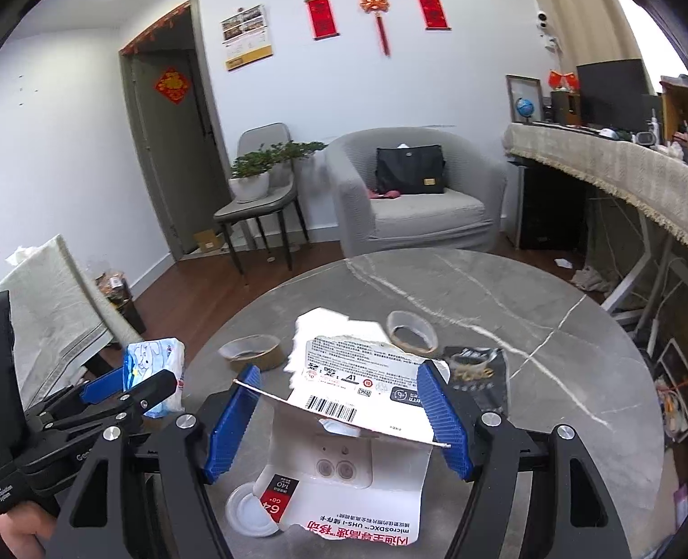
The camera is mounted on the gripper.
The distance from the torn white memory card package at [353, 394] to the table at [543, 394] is 0.169 meters.
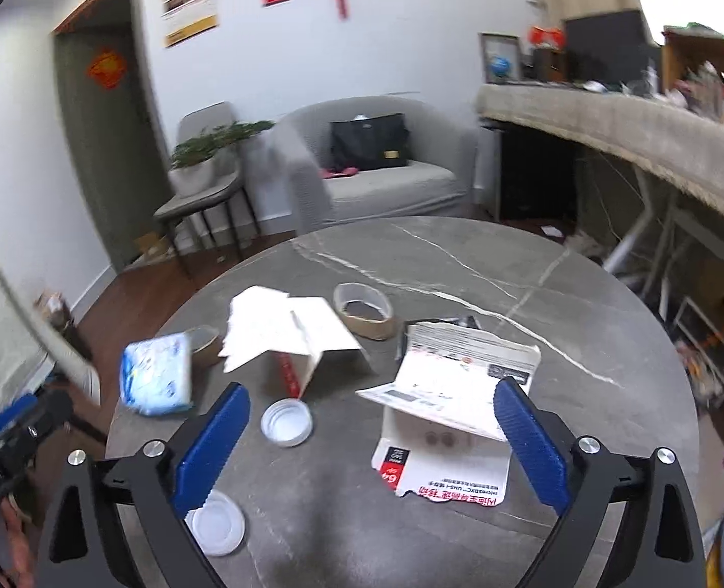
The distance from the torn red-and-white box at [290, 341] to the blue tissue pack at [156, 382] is 0.125 meters.
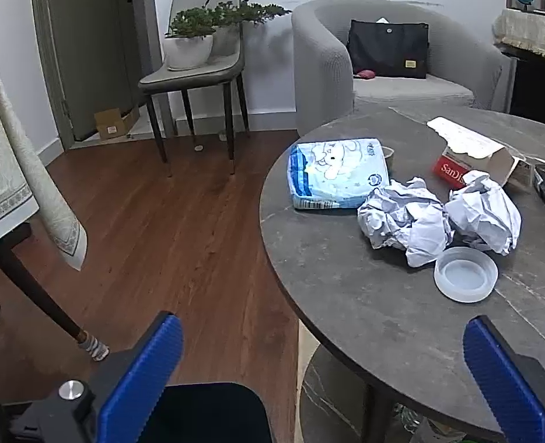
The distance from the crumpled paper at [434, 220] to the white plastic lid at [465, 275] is 0.040 meters.
